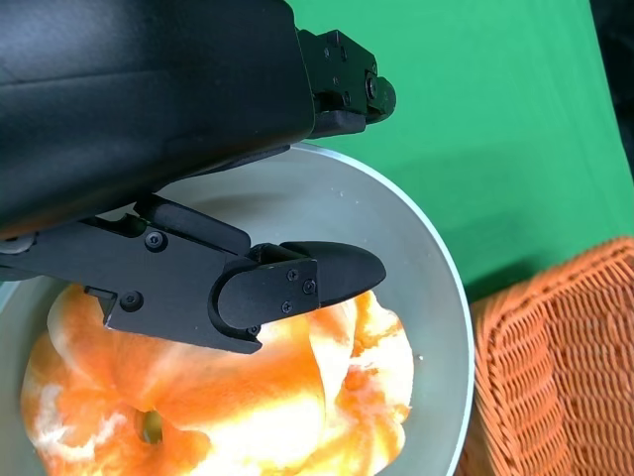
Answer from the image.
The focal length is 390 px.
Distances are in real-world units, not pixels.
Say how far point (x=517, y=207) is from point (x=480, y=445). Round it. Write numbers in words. Twenty centimetres
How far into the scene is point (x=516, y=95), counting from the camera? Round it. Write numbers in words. Thirty-four centimetres
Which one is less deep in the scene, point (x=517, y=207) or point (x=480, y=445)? Point (x=480, y=445)
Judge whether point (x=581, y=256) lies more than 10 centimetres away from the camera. Yes
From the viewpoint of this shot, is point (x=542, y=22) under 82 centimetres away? Yes
